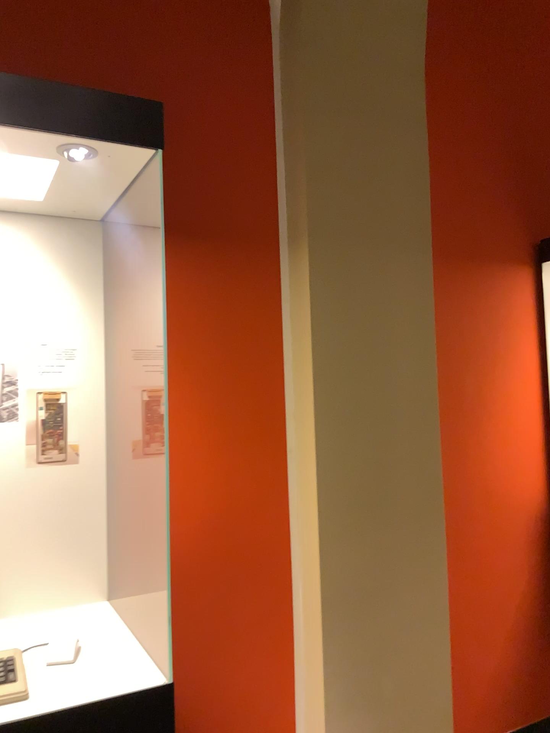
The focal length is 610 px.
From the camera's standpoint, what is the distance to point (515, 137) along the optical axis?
267 centimetres

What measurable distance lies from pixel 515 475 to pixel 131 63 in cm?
209

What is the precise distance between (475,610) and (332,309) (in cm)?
133

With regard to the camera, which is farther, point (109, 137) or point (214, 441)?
point (214, 441)

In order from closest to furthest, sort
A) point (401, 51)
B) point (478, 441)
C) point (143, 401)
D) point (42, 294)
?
point (42, 294) → point (143, 401) → point (401, 51) → point (478, 441)

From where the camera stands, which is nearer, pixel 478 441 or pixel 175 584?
pixel 175 584

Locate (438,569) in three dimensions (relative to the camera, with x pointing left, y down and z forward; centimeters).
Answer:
(-59, 76, 219)

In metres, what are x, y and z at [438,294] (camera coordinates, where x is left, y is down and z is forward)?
(-0.65, -0.25, 2.41)

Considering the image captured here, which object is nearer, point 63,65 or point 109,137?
point 109,137

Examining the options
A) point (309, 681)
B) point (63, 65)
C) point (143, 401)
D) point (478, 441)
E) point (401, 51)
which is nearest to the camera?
point (143, 401)

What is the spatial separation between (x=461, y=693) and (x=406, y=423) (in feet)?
3.52

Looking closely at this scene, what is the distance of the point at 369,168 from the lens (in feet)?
7.02

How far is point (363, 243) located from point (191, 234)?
1.94 feet

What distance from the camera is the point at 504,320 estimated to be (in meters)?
2.56

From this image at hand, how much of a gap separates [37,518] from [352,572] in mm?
1187

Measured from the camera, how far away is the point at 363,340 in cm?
208

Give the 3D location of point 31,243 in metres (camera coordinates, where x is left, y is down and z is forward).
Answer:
(0.45, -0.22, 1.15)

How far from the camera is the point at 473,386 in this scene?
2459mm

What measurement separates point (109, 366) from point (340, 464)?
1025 mm

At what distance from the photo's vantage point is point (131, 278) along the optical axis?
1.25m

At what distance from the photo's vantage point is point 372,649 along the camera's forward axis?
201 centimetres

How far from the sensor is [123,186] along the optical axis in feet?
4.78

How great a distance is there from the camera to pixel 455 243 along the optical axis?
2471 mm
